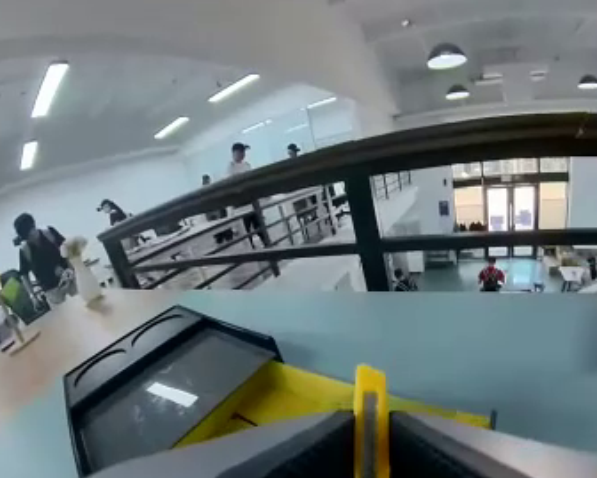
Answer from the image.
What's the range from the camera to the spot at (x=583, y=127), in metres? 0.289
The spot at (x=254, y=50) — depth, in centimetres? 247.9
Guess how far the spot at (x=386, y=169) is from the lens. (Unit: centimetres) 52.0
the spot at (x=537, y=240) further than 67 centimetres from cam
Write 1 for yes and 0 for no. 0
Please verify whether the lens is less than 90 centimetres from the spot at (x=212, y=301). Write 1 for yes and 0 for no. 1
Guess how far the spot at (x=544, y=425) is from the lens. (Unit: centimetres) 12.0
